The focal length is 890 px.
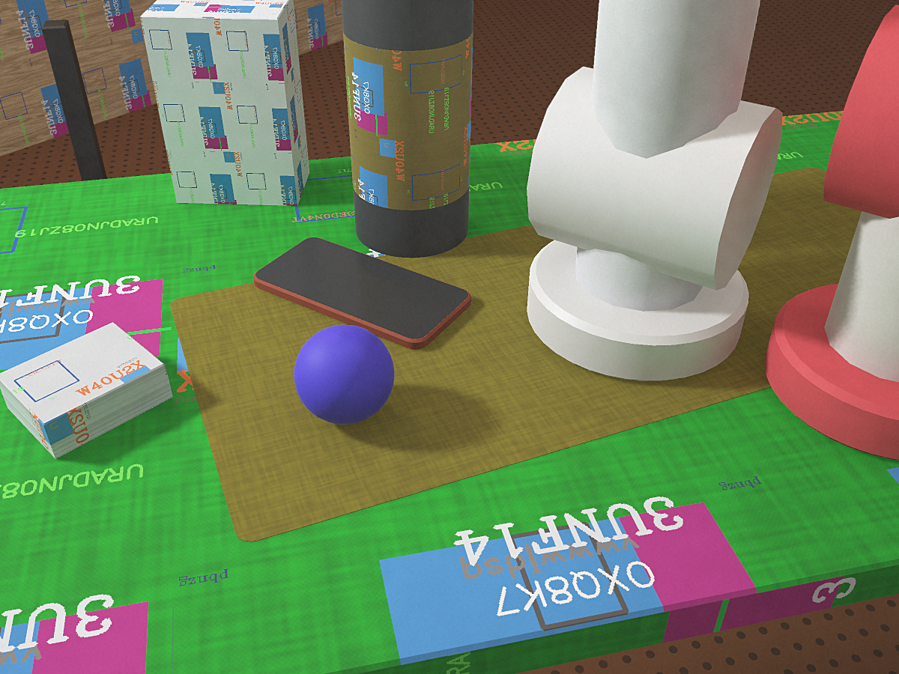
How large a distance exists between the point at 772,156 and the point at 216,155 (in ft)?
1.36

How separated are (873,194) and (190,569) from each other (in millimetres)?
384

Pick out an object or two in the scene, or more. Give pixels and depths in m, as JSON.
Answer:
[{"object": "box", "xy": [229, 99], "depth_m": 0.671}]

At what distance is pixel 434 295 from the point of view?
0.61 meters

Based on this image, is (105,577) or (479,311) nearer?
(105,577)

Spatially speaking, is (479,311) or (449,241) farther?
(449,241)

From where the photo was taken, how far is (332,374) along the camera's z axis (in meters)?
0.48

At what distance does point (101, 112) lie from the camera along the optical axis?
314.0 centimetres

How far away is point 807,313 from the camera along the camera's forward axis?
547 millimetres

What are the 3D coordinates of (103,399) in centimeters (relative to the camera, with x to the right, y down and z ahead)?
(-19.3, 3.5, 49.6)

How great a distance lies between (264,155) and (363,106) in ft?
0.42

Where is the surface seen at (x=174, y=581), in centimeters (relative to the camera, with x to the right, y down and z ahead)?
(-13.2, 11.7, 42.6)

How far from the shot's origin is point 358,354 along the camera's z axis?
19.01 inches

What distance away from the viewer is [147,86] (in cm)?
323.9

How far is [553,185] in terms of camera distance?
0.52m

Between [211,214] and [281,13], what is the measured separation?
0.17 metres

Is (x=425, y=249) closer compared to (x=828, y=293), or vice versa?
(x=828, y=293)

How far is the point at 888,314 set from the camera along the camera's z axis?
0.48 m
